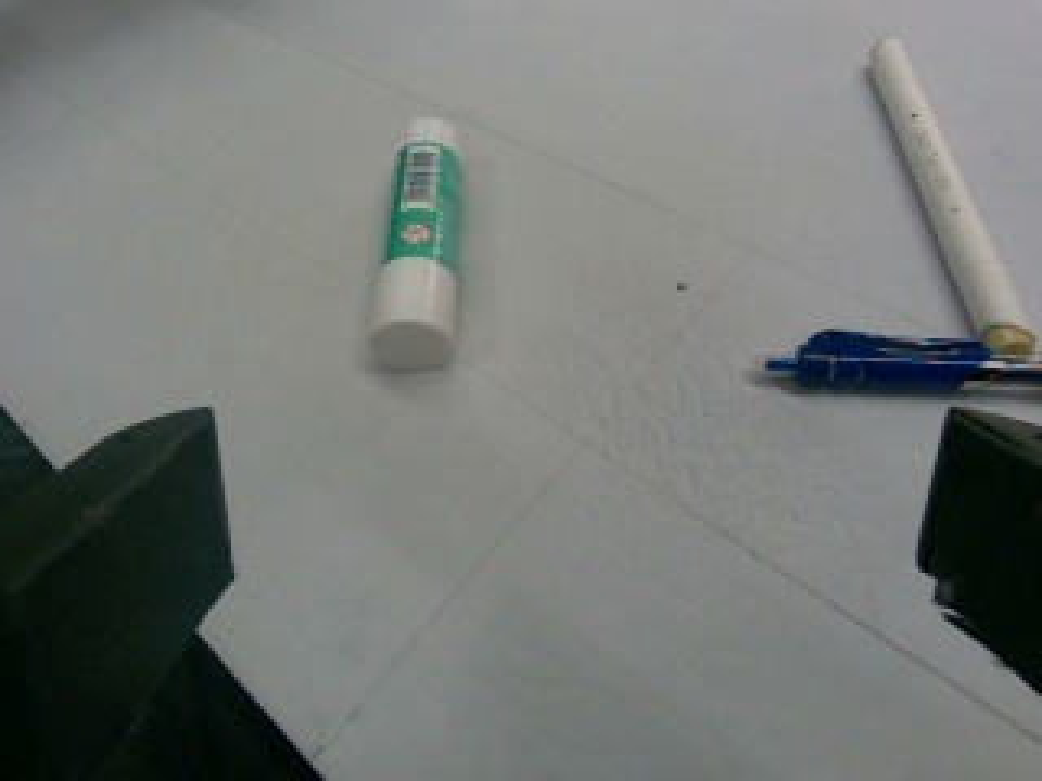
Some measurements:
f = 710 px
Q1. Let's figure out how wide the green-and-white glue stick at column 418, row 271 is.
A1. 22 millimetres

